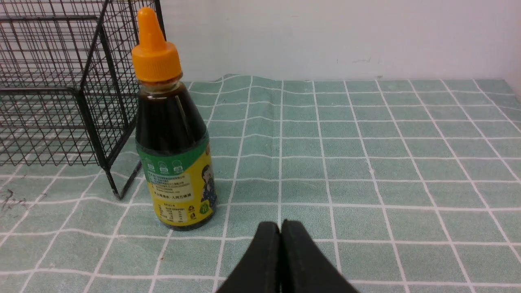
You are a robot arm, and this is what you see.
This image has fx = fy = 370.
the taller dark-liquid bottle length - 17 cm
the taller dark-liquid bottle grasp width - 5 cm
